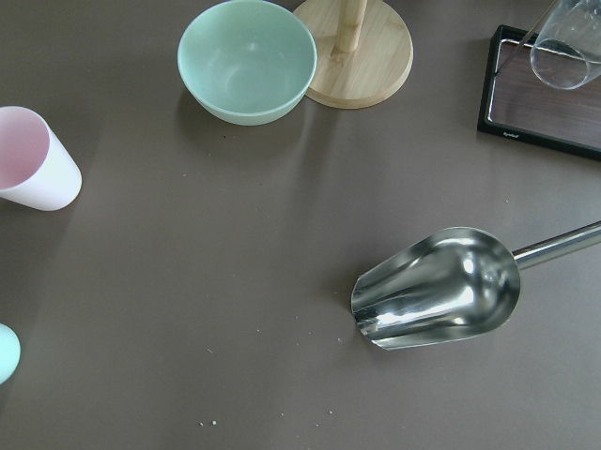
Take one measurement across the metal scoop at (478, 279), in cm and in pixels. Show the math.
True size ≈ 9.3 cm
Edges: (470, 227), (486, 331)
Apparent size = √((486 − 470)² + (331 − 227)²) = 105 px
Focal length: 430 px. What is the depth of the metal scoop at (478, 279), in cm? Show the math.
Distance from the camera = focal length × true size / apparent size = 430 × 9.3 / 105 = 38.1 cm
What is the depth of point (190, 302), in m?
0.409
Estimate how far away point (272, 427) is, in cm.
38.2
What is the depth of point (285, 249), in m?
0.427
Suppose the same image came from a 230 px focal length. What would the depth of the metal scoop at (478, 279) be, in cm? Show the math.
Distance from the camera = focal length × true size / apparent size = 230 × 9.3 / 105 = 20.4 cm
